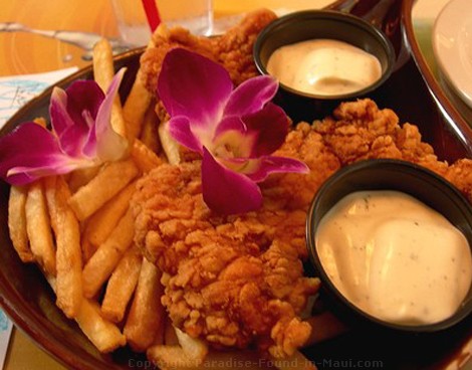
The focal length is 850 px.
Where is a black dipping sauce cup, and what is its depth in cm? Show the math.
Pixel: (321, 31)
Edge pixels: (257, 66), (390, 42)
Size in pixels = √((390 - 257)² + (66 - 42)²) = 135 px
Actual size ≈ 7.0 cm
Distance from the camera = focal length × actual size / size in pixels = 850 × 7.0 / 135 = 44.1 cm
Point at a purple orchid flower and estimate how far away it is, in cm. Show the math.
Pixel: (226, 129)
Edge pixels: (178, 48), (260, 205)
Size in pixels = √((260 - 178)² + (205 - 48)²) = 177 px
Actual size ≈ 7.9 cm
Distance from the camera = focal length × actual size / size in pixels = 850 × 7.9 / 177 = 37.9 cm
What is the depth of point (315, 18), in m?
0.449
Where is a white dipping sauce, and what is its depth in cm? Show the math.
Pixel: (324, 67)
Edge pixels: (267, 63), (381, 70)
Size in pixels = √((381 - 267)² + (70 - 63)²) = 114 px
Actual size ≈ 5.7 cm
Distance from the camera = focal length × actual size / size in pixels = 850 × 5.7 / 114 = 42.5 cm
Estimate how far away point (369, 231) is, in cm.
35.0
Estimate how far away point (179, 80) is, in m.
0.382
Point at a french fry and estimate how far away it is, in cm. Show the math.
Pixel: (65, 246)
Edge pixels: (57, 176), (73, 317)
Size in pixels = √((73 - 57)² + (317 - 176)²) = 142 px
Actual size ≈ 6.1 cm
Distance from the camera = focal length × actual size / size in pixels = 850 × 6.1 / 142 = 36.5 cm
